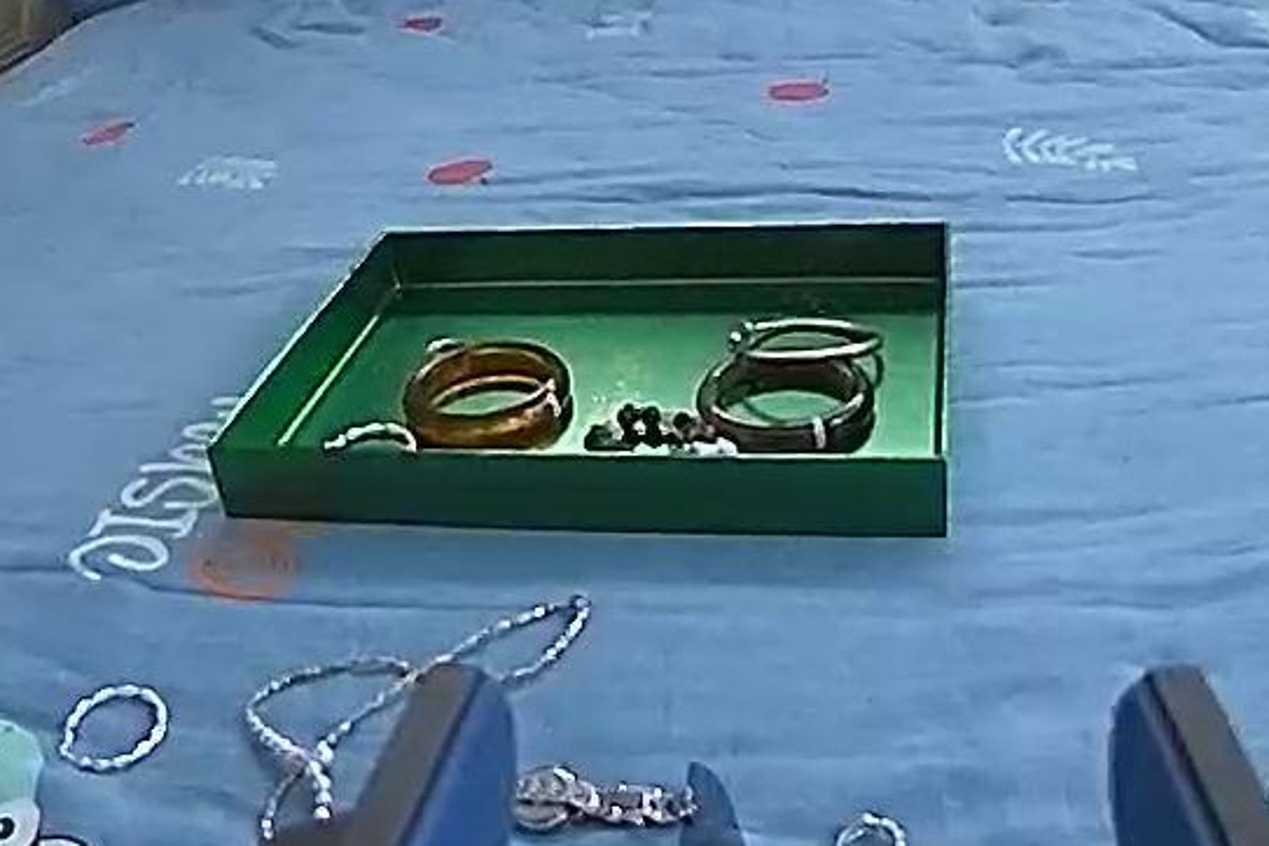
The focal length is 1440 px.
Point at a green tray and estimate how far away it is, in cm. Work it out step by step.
Pixel: (632, 309)
Opposite edges: (262, 378), (945, 378)
Apparent size = 945 - 262 = 683 px
True size ≈ 31.1 cm
Distance = focal length × true size / apparent size = 1440 × 31.1 / 683 = 65.6 cm
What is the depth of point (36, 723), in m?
0.457
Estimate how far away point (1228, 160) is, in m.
0.878
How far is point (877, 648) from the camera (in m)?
0.475
